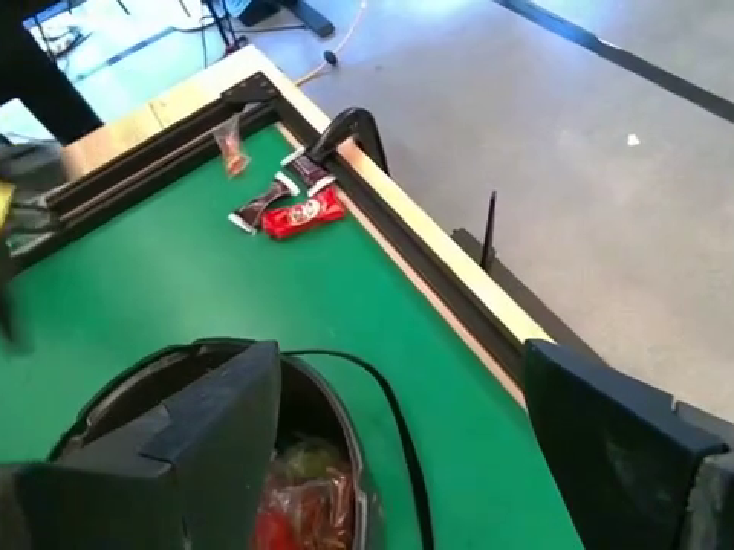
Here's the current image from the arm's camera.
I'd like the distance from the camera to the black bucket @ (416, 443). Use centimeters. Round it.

36 centimeters

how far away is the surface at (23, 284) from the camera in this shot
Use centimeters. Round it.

53 centimeters

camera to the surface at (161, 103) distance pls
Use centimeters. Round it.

65 centimeters

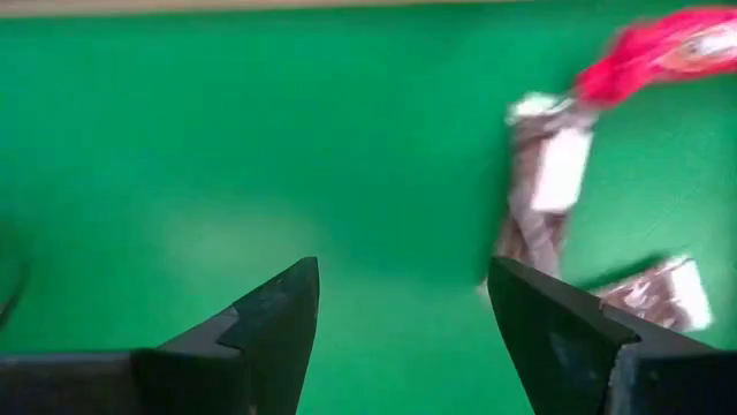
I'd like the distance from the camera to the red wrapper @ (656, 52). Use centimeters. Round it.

15 centimeters

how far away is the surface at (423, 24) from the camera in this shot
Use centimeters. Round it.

17 centimeters

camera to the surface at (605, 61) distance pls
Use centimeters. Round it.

16 centimeters

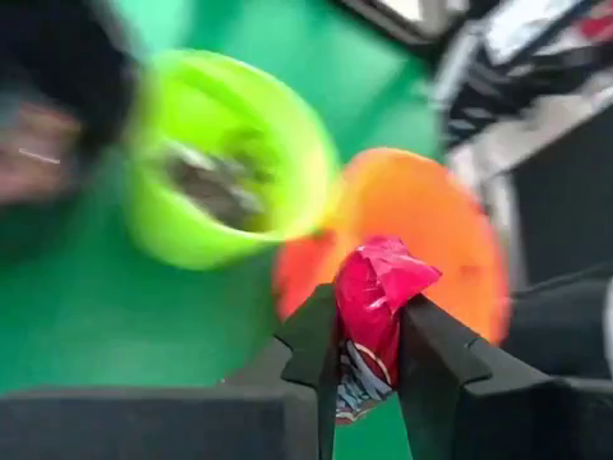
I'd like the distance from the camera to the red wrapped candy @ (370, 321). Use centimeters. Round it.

9 centimeters

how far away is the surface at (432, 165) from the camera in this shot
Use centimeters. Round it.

37 centimeters

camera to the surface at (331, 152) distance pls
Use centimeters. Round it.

51 centimeters

